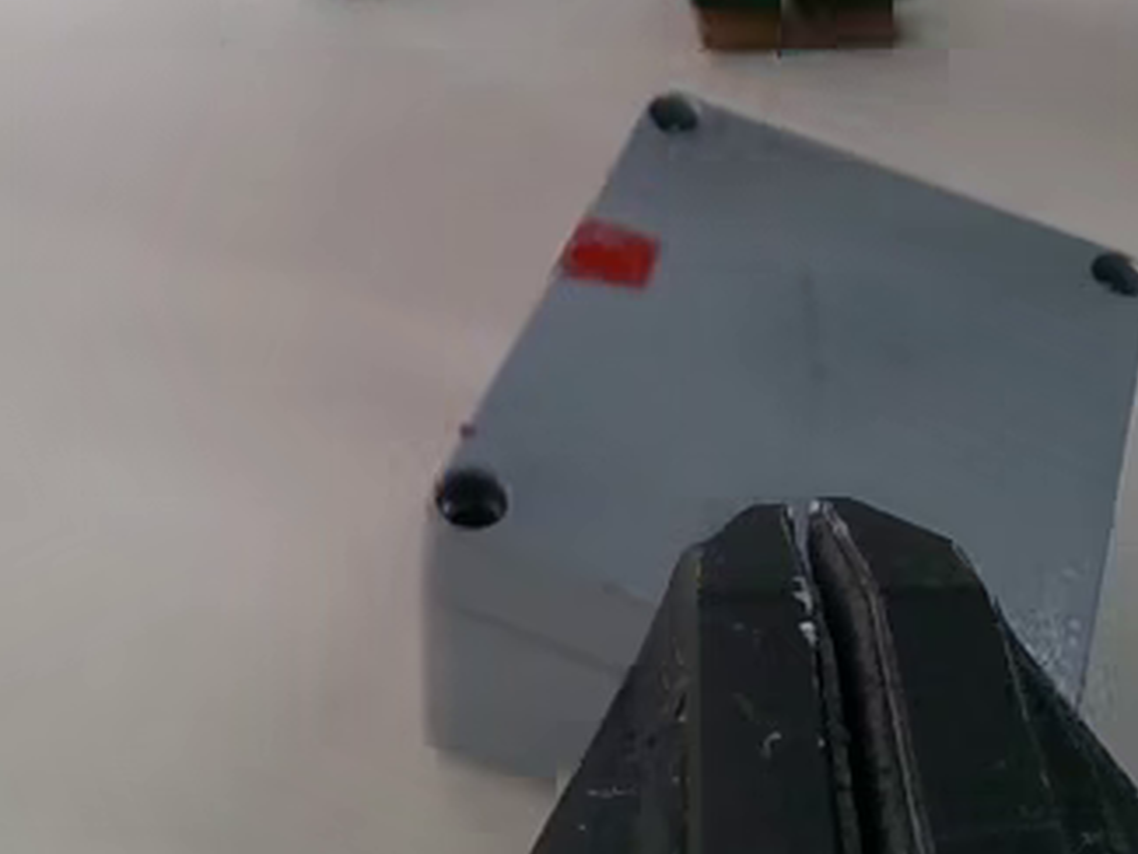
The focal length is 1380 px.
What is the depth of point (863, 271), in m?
0.162
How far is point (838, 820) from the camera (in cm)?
6.3
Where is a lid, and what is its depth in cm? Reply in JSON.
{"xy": [852, 351], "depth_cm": 15.5}
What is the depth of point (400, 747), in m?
0.165
